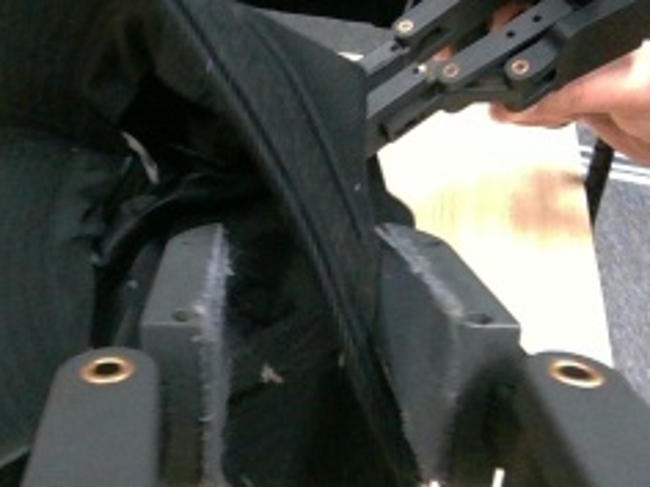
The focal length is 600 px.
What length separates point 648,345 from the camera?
110.5cm

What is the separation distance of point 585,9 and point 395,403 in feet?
0.54

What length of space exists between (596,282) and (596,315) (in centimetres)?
2.1

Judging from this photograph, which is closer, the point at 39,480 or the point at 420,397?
the point at 39,480

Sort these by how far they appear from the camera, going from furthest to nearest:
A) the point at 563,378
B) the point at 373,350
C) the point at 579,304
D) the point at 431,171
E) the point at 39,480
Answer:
the point at 431,171, the point at 579,304, the point at 373,350, the point at 563,378, the point at 39,480

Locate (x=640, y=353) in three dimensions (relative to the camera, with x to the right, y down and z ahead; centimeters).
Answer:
(53.2, 18.8, 109.3)

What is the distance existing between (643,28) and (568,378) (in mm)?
178

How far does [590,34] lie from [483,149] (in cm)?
16.9

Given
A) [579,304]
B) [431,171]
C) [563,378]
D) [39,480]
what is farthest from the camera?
[431,171]

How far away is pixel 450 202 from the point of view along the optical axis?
1.116 ft

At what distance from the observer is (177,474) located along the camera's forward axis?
77mm

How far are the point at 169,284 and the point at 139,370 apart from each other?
0.066 feet

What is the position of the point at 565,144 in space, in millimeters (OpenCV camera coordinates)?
(144, -60, 381)

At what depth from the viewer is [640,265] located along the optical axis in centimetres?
121.9

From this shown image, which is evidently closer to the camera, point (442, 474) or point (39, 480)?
point (39, 480)

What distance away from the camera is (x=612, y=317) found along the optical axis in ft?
3.73

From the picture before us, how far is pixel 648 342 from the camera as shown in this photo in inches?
43.72

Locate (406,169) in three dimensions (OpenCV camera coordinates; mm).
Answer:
(45, -43, 354)

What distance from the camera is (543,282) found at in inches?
12.27

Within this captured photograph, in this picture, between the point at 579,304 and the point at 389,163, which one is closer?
the point at 579,304

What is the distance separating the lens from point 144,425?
6.0 cm

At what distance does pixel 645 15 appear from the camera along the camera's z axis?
204 millimetres
